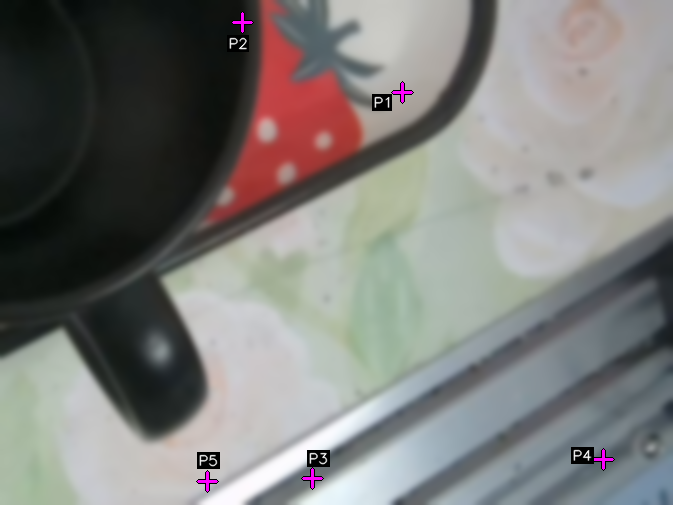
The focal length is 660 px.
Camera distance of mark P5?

Maybe 21.6 cm.

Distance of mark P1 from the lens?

It's roughly 23.2 cm from the lens.

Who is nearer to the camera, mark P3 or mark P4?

Going with mark P3.

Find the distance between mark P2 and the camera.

Depth: 10.1 cm.

